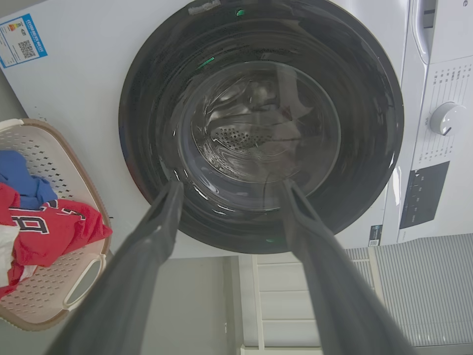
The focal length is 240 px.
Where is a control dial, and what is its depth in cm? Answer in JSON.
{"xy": [447, 119], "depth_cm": 41.1}
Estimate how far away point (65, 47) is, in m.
0.409
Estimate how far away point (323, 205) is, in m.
0.488
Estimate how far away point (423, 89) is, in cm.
39.8
